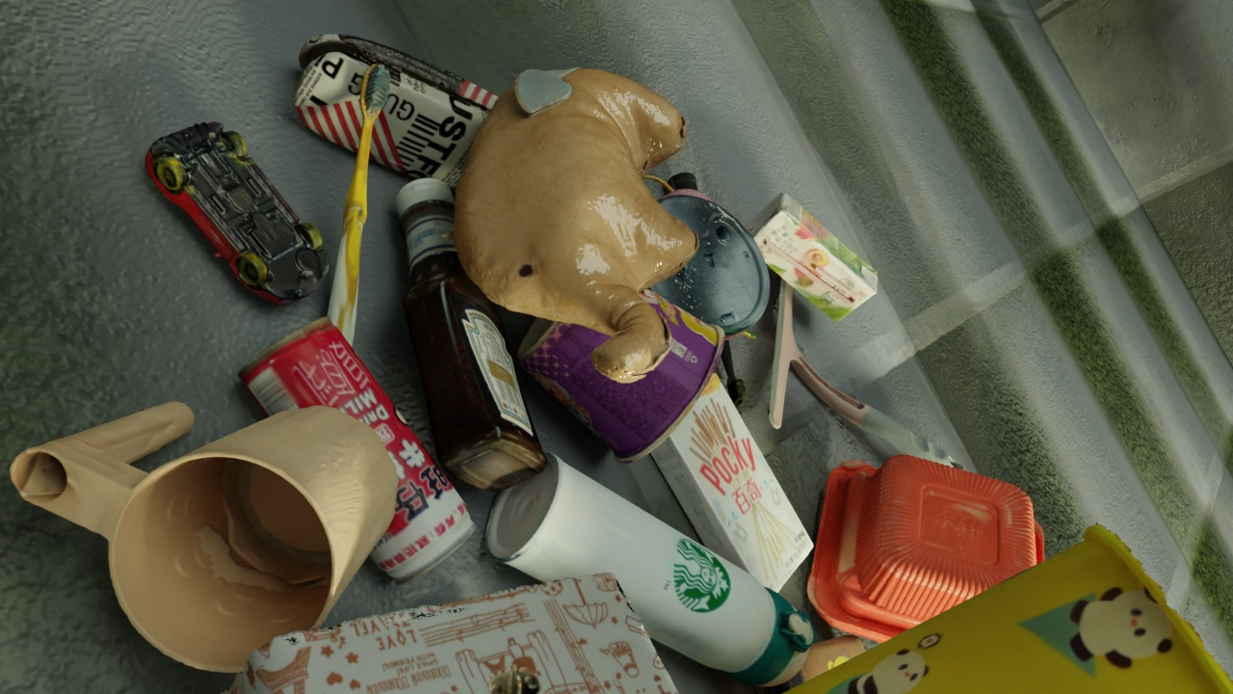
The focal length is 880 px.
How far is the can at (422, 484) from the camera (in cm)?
44.9
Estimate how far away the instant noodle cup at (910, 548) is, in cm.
69.7
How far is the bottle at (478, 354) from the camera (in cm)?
51.2
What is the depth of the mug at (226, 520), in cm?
37.0
